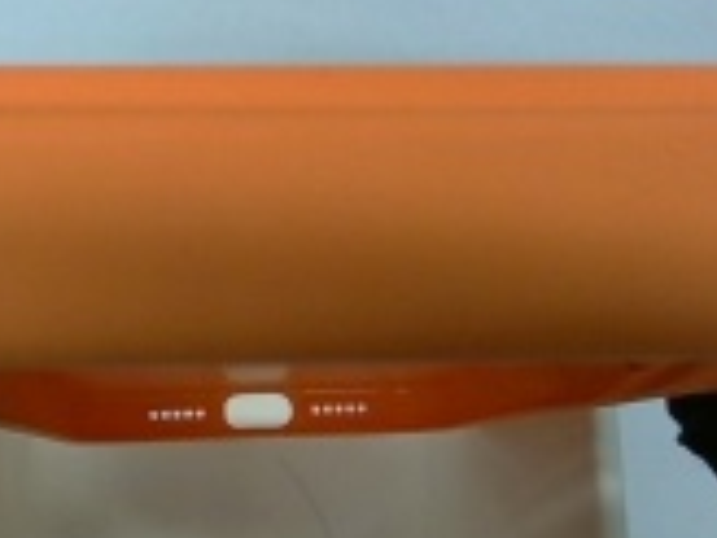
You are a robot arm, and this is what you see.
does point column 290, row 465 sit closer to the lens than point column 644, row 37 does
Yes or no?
yes
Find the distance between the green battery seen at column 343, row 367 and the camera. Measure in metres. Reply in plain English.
This image doesn't seem to have a green battery in it.
